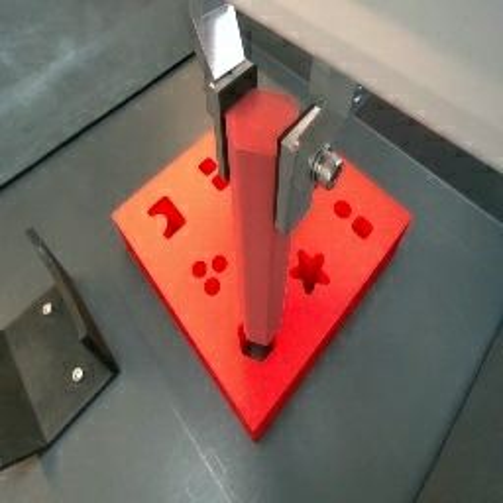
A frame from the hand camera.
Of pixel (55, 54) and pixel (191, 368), pixel (55, 54) is higher.
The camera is thirty-one centimetres above the work surface.
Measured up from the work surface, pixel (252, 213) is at twenty centimetres.
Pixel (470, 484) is three centimetres above the work surface.
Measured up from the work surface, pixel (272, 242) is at eighteen centimetres.
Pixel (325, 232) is five centimetres above the work surface.
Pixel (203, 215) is five centimetres above the work surface.
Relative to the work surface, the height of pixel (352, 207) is five centimetres.
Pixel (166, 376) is zero centimetres above the work surface.
